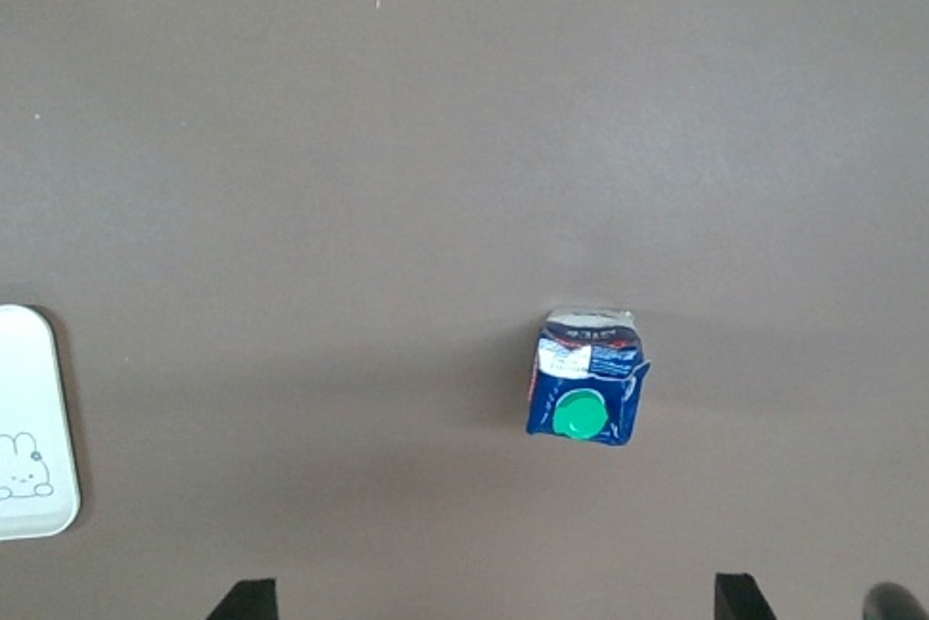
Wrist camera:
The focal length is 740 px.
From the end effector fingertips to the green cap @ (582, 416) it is 305 millimetres.
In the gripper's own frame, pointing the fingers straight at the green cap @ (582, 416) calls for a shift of 37 millimetres to the right and 37 millimetres down.
